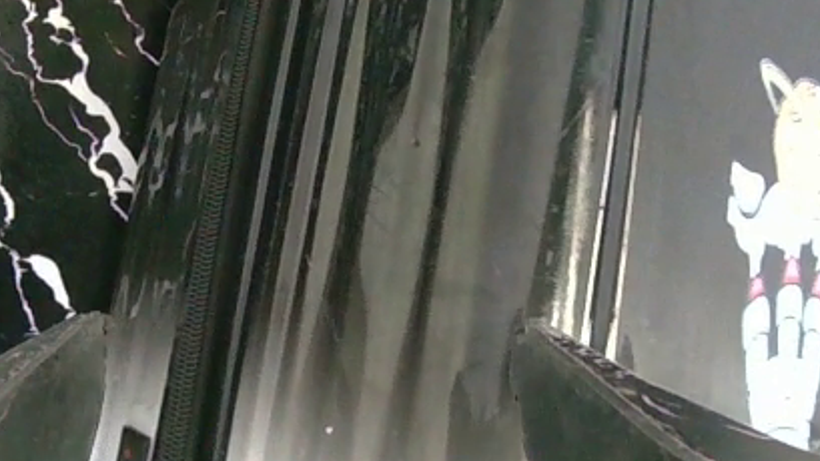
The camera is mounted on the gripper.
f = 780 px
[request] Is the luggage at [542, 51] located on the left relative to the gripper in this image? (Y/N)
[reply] N
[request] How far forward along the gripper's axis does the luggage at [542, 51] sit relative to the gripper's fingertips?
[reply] Along where the gripper points, the separation between its tips and the luggage at [542, 51] is 51 millimetres.
